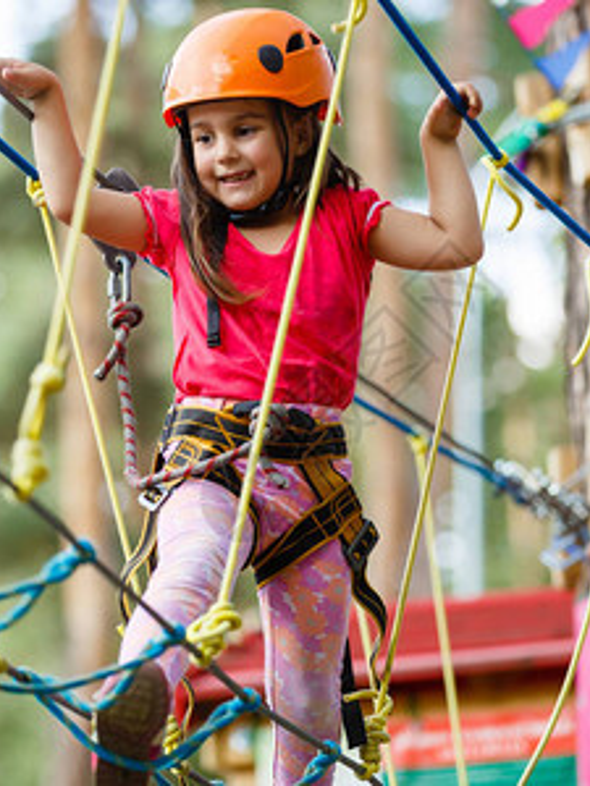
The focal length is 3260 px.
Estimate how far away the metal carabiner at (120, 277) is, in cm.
555.2
